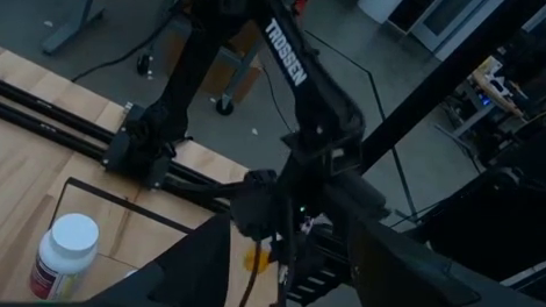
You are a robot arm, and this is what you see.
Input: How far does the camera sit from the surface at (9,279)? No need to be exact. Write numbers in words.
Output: Fifty-one centimetres
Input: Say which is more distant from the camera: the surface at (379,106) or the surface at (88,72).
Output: The surface at (379,106)
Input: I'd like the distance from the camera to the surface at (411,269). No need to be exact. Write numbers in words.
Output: Seven centimetres
